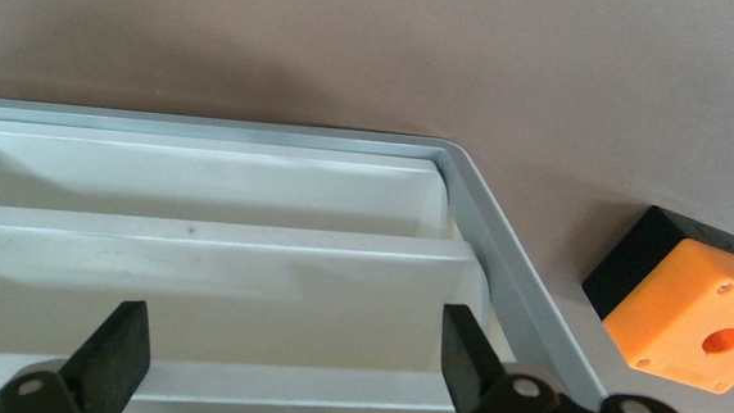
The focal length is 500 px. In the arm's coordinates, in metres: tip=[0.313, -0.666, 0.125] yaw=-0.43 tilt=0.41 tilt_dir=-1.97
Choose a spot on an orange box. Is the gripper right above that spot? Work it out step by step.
Orange box: at (673, 325)
Spot straight below the gripper: (296, 332)
Gap right in the picture ≈ 0.203 m
Gap up in the picture ≈ -0.090 m
Picture right, in the arm's axes = (cos(yaw), sin(yaw)) = (cos(-0.43), sin(-0.43)) = (0.909, -0.417)
Picture up, in the arm's axes = (-sin(yaw), cos(yaw)) = (0.417, 0.909)
Move = gap right * picture right + gap up * picture up = 0.203 * (0.909, -0.417) + (-0.090) * (0.417, 0.909) = (0.147, -0.166) m
Goal = tip + move = (0.313, -0.666) + (0.147, -0.166) = (0.460, -0.832) m
Distance to move = sqrt(0.147^2 + (-0.166)^2) = 0.222 m
Lined up (within 0.02 m)? 0.222 >= 0.02, so no
